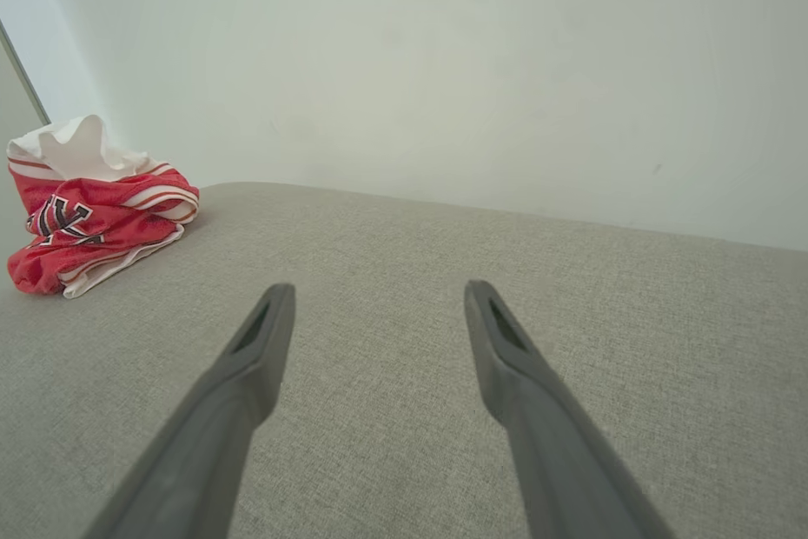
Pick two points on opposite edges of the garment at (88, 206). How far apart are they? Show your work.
Real size ~ 13.6 cm
Endpoints: (44, 128), (124, 267)
Size in the image = sqrt((124 - 44)**2 + (267 - 128)**2) = 160 px
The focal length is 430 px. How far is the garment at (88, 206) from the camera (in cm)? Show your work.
Distance from the camera = focal length * real size / size in the image = 430 * 13.6 / 160 = 36.5 cm
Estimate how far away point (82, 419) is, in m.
0.251
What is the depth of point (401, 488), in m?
0.183
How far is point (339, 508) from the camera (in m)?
0.181
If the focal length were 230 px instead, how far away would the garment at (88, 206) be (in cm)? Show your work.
Distance from the camera = focal length * real size / size in the image = 230 * 13.6 / 160 = 19.6 cm
